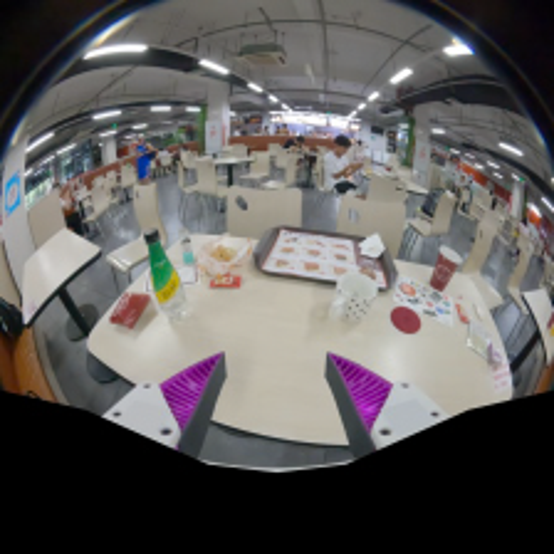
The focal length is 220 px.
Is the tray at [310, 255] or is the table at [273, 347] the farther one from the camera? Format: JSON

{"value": "tray"}

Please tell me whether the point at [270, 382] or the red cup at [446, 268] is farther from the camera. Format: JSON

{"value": "red cup at [446, 268]"}

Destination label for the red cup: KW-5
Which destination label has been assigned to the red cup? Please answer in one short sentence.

The red cup has been assigned the destination label KW-5.

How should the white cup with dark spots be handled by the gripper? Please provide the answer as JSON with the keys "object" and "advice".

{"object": "white cup with dark spots", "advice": "Grip it gently around the sides and keep it upright in case it contains liquid."}

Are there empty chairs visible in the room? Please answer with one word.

Yes

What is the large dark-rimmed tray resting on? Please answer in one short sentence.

The tray is resting on the light-coloured table.

